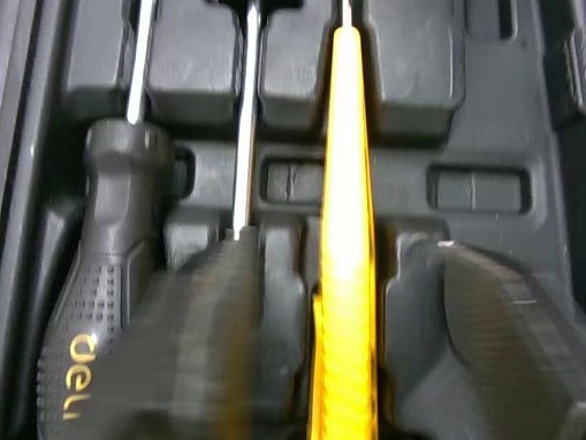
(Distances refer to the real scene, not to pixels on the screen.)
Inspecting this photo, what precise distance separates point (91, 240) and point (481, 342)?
3.06 inches

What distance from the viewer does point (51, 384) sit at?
0.09 meters

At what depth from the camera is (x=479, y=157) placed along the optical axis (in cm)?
11.6

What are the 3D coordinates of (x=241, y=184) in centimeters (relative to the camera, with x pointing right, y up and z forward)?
(-1.2, 0.8, 11.0)

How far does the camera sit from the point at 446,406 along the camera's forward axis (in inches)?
3.30

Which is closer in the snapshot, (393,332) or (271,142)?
(393,332)

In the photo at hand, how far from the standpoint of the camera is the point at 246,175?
0.364 feet

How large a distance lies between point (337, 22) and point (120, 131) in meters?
0.06

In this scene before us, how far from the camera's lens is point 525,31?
0.400ft

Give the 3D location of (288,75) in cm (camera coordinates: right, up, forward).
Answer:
(-0.1, 3.4, 10.8)

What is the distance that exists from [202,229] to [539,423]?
76 millimetres

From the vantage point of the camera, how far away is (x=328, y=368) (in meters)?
0.09

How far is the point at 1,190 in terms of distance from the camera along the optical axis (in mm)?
97

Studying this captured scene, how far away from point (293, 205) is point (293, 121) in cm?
2.1

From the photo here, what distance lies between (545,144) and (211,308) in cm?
9.9

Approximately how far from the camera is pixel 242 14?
0.383ft

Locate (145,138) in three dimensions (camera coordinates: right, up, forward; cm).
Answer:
(-3.3, 1.8, 10.3)

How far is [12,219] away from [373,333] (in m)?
0.08

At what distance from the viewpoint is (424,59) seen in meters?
0.11
